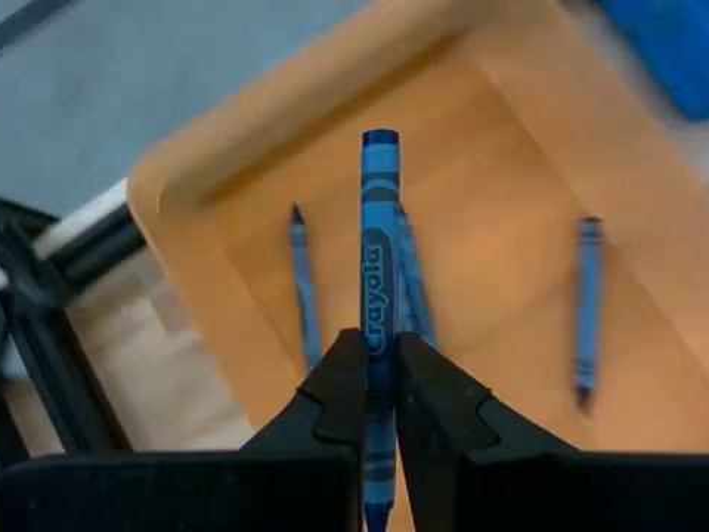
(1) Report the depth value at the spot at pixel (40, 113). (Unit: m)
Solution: I'd estimate 1.220 m.
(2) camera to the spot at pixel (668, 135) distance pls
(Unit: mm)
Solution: Close to 238 mm.
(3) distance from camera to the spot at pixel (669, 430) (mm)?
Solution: 221 mm or so.
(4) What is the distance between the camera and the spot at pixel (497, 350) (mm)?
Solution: I'd estimate 233 mm.
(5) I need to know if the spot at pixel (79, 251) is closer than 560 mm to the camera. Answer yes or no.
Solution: Yes.
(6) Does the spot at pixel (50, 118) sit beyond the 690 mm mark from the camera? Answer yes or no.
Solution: Yes.
